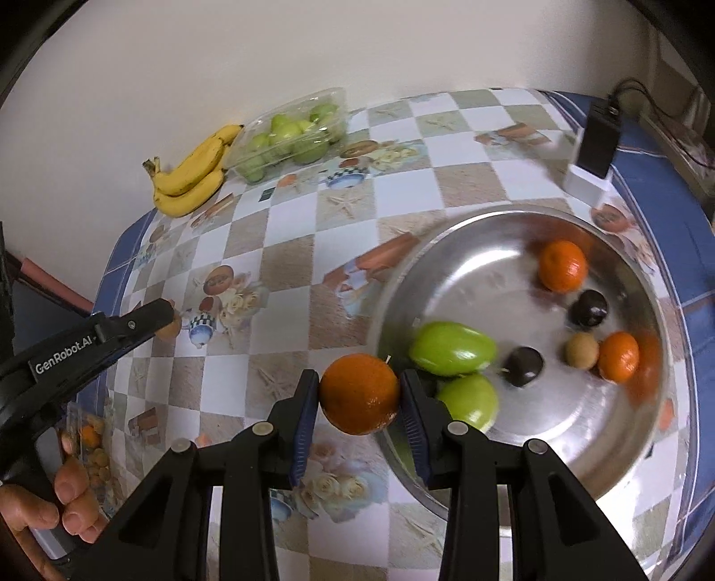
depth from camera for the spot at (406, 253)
9.1 inches
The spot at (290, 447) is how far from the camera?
2.8 inches
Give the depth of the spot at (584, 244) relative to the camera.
6.2 inches
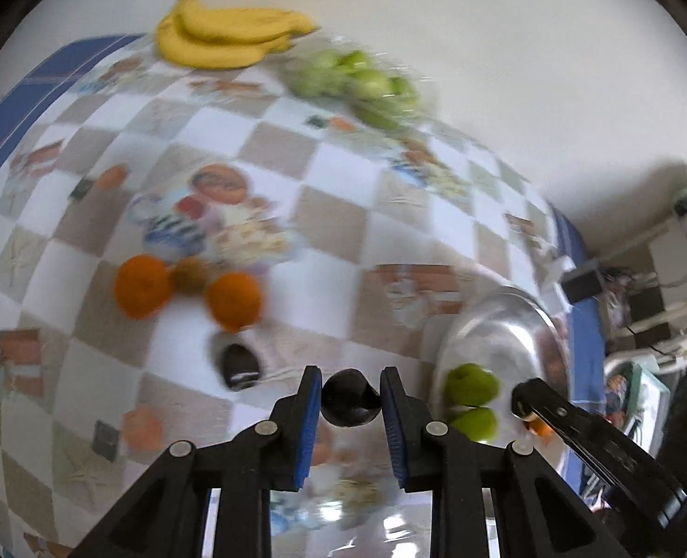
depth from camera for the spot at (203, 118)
8.8 inches
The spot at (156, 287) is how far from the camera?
5.5 inches
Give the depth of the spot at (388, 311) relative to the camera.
8.8 inches
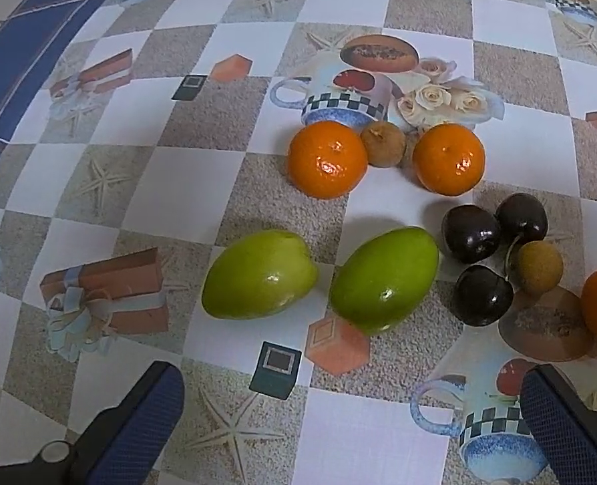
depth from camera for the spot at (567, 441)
2.8 inches
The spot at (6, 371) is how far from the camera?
8.2 inches
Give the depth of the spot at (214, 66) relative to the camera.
10.8 inches
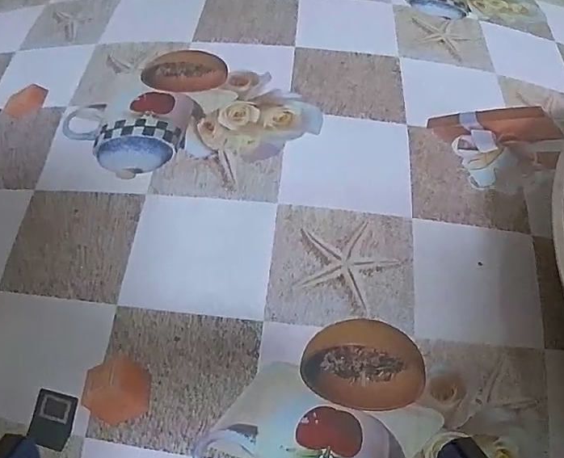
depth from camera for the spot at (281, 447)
7.0 inches
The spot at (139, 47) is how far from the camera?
11.9 inches
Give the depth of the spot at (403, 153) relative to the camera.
10.1 inches
